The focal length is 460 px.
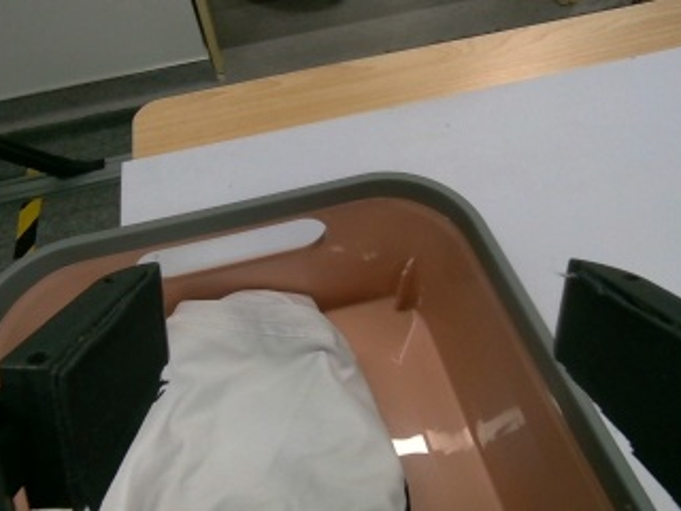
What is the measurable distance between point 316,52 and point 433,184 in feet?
4.625

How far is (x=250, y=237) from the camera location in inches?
8.63

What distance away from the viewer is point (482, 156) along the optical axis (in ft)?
1.061

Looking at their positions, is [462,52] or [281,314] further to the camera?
[462,52]

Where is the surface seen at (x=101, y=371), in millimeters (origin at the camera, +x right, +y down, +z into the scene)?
(-36, 17, 67)

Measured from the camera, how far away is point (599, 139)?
33.0 centimetres

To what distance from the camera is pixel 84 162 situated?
1.144 m

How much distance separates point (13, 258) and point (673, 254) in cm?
120.9

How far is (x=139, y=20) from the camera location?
1183 millimetres

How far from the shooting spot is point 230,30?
1.533 meters

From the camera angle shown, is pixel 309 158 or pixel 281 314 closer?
pixel 281 314

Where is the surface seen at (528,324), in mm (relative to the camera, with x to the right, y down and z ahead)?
(63, 23, 158)

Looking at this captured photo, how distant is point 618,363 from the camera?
8.2 cm

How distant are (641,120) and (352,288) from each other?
0.255 metres

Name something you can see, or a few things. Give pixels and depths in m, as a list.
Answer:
- cloth [254, 416]: 0.174 m

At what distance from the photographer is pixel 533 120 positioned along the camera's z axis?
1.124 ft

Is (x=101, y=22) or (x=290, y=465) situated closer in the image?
(x=290, y=465)

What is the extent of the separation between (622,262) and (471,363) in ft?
0.441
